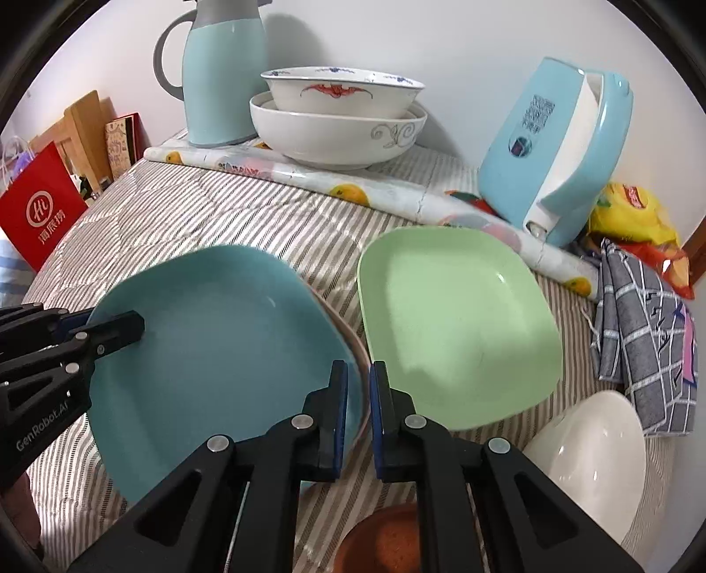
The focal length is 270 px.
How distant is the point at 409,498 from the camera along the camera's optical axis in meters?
0.123

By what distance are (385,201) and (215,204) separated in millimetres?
167

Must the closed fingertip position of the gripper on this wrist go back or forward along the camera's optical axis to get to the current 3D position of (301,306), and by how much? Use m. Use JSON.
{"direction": "forward", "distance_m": 0.020}

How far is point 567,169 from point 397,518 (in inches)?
11.07

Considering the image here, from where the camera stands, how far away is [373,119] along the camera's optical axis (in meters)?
0.186

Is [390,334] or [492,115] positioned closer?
[390,334]

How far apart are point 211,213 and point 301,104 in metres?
0.133

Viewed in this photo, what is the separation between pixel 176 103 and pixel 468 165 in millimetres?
589

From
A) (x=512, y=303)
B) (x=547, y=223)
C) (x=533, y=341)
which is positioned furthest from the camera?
(x=547, y=223)

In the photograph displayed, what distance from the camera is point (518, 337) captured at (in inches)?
7.12

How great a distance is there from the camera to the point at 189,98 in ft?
0.749

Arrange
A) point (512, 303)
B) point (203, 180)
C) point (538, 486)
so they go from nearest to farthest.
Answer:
1. point (538, 486)
2. point (512, 303)
3. point (203, 180)

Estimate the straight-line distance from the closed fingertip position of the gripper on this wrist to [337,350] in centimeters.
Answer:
1.8

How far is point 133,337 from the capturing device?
0.119m

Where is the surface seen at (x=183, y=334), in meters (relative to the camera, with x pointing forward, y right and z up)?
(0.142, -0.109, -0.021)

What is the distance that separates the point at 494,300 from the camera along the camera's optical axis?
7.95 inches

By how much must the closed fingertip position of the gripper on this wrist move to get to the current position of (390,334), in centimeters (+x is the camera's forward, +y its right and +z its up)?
(4.9, 2.0, 1.4)

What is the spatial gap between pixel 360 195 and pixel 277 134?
0.098 metres

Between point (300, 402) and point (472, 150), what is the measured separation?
38.8 cm

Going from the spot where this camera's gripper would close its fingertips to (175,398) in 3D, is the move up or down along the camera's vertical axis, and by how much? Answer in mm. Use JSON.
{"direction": "down", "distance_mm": 20}

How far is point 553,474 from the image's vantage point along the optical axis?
0.079 metres

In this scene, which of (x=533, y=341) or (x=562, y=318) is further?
(x=562, y=318)

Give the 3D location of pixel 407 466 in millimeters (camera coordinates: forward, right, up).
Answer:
(65, 14, -46)

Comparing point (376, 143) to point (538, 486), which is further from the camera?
point (376, 143)

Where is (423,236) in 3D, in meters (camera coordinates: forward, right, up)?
(0.197, 0.049, 0.048)

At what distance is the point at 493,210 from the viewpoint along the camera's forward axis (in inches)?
10.45

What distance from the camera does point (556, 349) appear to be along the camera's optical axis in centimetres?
15.2
